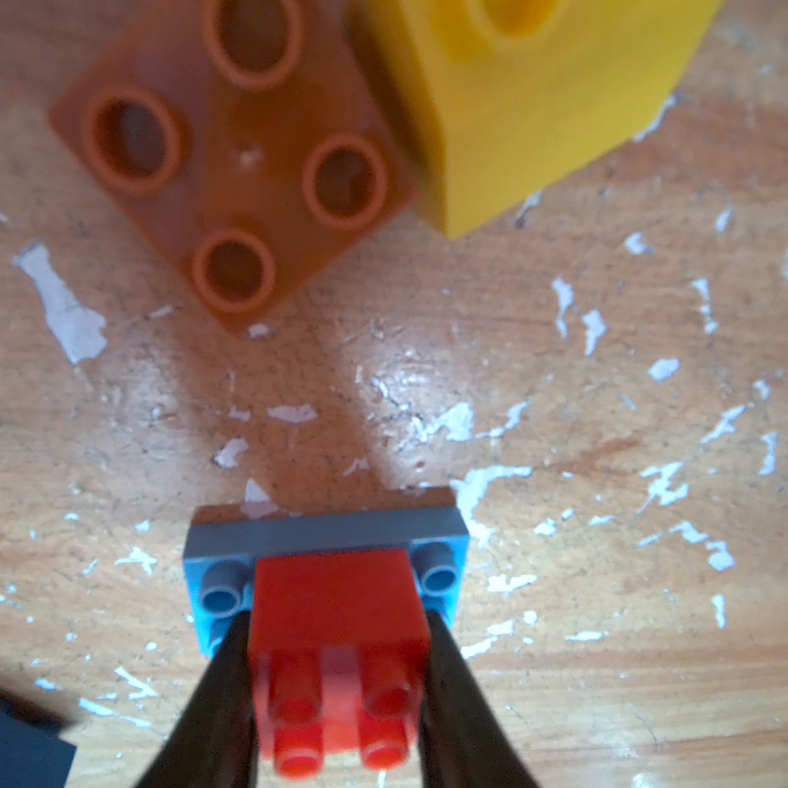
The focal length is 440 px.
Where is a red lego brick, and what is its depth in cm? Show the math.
Location: (341, 635)
Edges: (252, 670), (427, 654)
Apparent size = √((427 - 252)² + (670 - 654)²) = 176 px
Physical size ≈ 3.1 cm
Depth = focal length × physical size / apparent size = 440 × 3.1 / 176 = 7.8 cm
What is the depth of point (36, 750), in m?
0.119
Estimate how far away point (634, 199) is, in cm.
7.8
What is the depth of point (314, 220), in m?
0.054
